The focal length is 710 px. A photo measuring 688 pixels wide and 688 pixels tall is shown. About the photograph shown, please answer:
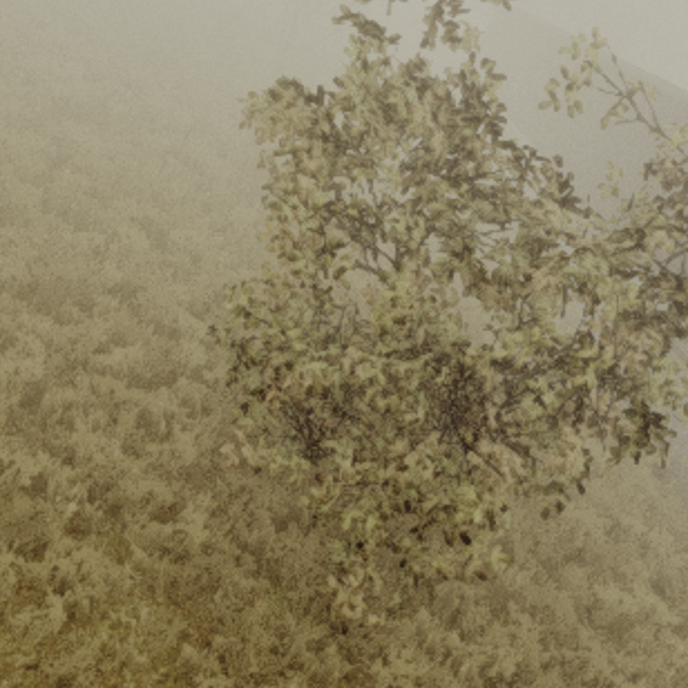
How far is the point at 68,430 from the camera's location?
294 inches

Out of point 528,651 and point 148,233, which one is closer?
point 528,651

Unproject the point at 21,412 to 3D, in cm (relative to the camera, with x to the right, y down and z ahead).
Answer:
(-320, 63, 755)

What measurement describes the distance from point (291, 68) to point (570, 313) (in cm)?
1417

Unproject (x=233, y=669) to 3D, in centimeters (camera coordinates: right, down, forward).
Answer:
(-87, 262, 624)

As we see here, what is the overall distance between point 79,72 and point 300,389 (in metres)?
12.9

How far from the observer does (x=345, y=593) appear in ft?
19.5

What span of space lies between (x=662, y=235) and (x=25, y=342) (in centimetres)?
683

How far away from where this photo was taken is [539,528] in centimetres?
905

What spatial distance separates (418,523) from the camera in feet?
20.0

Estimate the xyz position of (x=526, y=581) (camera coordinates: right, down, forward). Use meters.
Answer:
(2.07, 2.62, 8.18)

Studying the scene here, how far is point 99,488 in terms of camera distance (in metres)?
7.20

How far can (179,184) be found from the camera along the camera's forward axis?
40.4ft

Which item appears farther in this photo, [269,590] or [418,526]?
[269,590]

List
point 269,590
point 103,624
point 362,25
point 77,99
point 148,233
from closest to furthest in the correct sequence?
point 362,25 → point 103,624 → point 269,590 → point 148,233 → point 77,99

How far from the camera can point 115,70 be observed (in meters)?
16.8

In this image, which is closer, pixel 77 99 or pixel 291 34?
pixel 77 99

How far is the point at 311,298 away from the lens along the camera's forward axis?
627 centimetres

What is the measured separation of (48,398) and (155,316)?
7.76 ft

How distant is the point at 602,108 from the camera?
20517 mm

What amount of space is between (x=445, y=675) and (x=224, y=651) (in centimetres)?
203

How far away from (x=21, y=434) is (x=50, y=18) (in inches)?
565

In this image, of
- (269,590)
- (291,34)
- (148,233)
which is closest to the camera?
(269,590)
